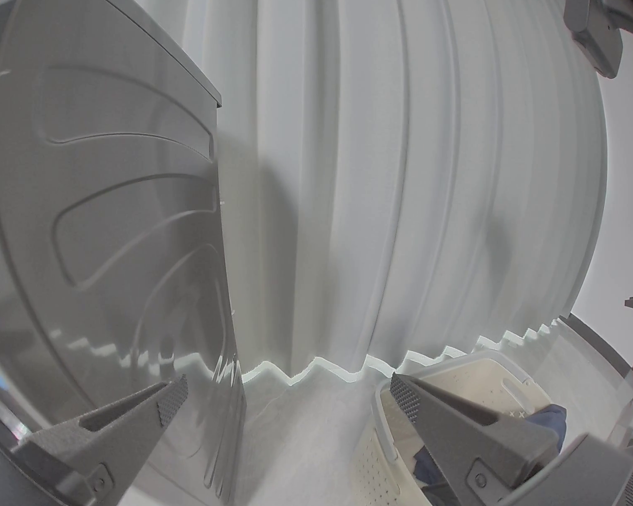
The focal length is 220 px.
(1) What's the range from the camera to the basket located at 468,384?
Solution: 43.8 centimetres
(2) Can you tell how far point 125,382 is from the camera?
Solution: 9.9 centimetres
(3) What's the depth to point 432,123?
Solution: 53.1 centimetres
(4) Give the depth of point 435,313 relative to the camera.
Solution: 77.4 centimetres
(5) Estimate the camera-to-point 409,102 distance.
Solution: 54.0 centimetres
